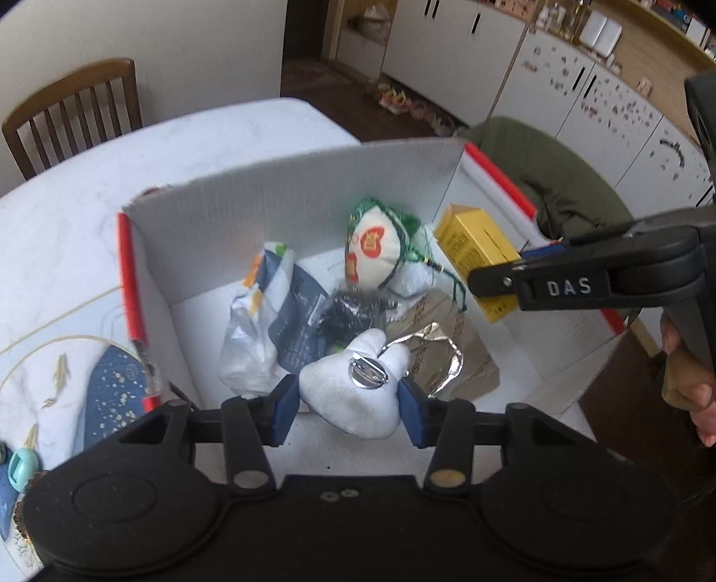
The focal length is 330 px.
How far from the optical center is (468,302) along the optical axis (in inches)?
11.62

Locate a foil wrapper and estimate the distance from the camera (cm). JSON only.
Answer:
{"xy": [436, 358], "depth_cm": 22.2}

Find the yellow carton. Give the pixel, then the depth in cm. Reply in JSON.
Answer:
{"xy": [475, 251], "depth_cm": 19.5}

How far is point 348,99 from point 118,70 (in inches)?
70.64

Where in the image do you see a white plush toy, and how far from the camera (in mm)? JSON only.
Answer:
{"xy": [354, 394], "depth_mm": 142}

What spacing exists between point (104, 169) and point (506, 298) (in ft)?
1.559

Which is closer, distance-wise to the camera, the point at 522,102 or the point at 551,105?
the point at 551,105

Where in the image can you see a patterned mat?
(67, 381)

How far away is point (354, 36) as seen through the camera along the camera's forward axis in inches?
80.95

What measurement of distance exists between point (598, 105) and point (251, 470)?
70.84 inches

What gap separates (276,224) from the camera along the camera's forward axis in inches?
9.42

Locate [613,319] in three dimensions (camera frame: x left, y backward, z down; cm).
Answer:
(-18.4, -18.2, 1.0)

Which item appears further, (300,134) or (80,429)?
(300,134)

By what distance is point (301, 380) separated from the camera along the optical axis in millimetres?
151

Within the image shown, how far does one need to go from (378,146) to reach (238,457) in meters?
0.223

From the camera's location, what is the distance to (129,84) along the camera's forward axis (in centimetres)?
61.6

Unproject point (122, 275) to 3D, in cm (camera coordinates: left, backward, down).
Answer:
(11.4, -13.7, -1.5)

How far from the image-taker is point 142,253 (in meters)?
0.171

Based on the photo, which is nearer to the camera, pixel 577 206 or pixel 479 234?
pixel 479 234

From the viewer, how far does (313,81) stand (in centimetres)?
215.4

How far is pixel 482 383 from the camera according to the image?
0.235 metres
